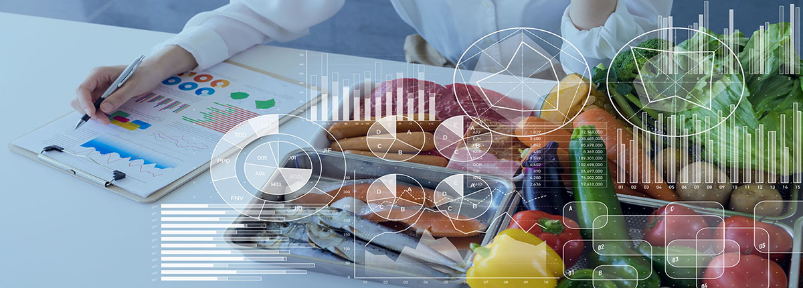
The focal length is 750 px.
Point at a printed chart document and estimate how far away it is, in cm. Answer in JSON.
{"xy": [168, 125], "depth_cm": 91.0}
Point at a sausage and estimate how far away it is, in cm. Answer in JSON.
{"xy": [366, 124], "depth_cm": 79.2}
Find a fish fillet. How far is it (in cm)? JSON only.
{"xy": [376, 195], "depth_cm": 75.0}
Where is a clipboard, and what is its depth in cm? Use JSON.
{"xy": [114, 174], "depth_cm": 81.4}
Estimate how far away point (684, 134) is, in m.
0.733
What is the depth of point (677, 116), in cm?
74.0
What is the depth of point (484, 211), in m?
0.743
